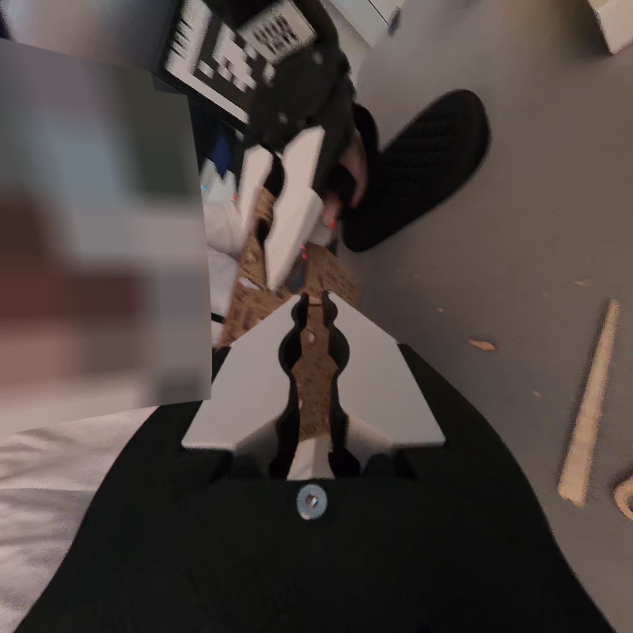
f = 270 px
[request] I want to know how far the sheet at (328, 274) is from the camera. Answer in mm. Answer in JSON.
[reply] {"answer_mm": 235}
[request] Say how far the sheet at (328, 274) is from the black slipper at (418, 171). Answer in mm. Answer in JSON.
[reply] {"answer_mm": 149}
[request] Please tell me the depth of the point at (535, 349) as seen from the camera. Answer in mm. Answer in JSON.
[reply] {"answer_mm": 163}
[request] In terms of distance from the camera, does the black slipper at (418, 171) exceed the point at (557, 144)? Answer in JSON.
[reply] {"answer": true}
[request] How far away from the viewer does the point at (310, 390) sit in mm? Answer in JSON.
[reply] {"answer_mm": 221}
